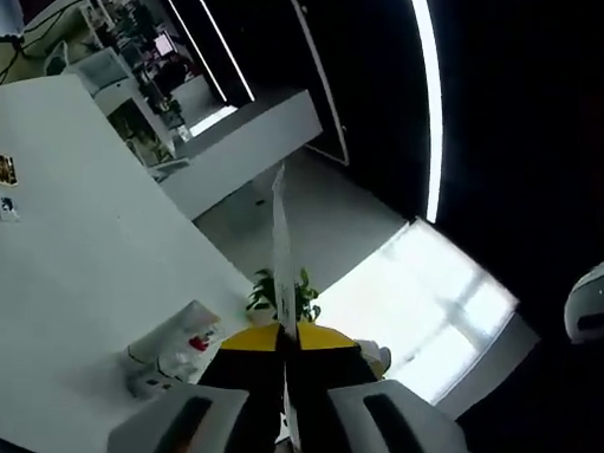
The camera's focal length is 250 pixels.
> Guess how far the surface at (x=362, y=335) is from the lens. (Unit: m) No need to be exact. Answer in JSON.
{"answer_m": 2.4}
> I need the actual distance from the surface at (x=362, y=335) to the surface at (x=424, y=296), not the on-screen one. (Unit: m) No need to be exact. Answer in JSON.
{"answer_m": 0.8}
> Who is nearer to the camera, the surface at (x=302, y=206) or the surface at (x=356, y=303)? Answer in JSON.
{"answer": "surface at (x=356, y=303)"}
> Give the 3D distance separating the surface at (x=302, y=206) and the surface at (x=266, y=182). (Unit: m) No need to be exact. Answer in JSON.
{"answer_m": 0.9}
